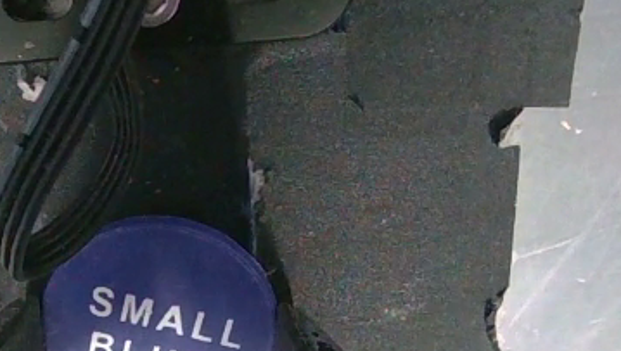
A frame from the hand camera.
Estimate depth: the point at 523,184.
Its depth is about 15.5 cm.
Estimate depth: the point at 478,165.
Its depth is about 15.2 cm.
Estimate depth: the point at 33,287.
Its depth is about 13.8 cm.
